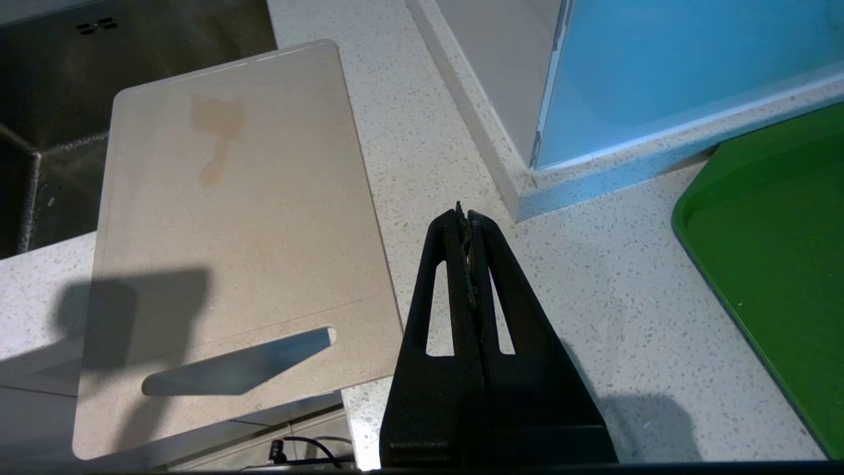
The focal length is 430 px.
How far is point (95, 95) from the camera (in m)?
0.69
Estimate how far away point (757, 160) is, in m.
0.33
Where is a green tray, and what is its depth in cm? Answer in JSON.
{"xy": [757, 220], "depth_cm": 33.1}
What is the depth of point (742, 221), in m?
0.33
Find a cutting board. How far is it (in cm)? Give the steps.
Pixel: (241, 261)
Edges: (94, 274), (374, 210)
Apparent size = √((374 − 94)² + (274 − 210)²) = 287 px
Real size ≈ 25.6 cm
Depth = focal length × real size ÷ apparent size = 430 × 25.6 ÷ 287 = 38.4 cm
